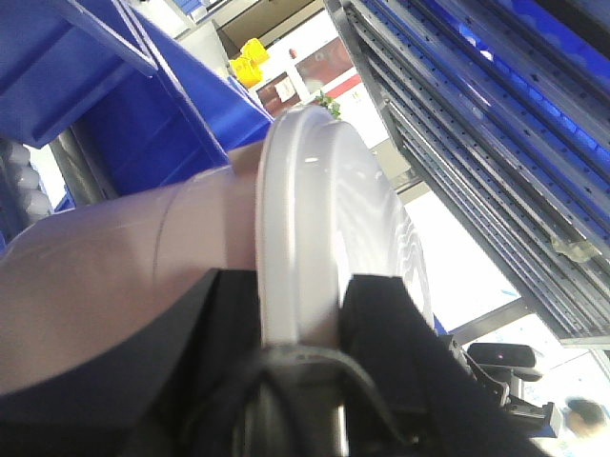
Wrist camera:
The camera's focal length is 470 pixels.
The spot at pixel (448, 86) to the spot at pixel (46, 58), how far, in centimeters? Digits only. 65.5
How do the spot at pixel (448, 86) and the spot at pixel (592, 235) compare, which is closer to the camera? spot at pixel (592, 235)
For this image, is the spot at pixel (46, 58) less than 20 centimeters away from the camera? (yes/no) No.
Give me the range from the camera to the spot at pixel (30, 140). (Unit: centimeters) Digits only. 58.3
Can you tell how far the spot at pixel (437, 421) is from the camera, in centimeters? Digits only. 6.6
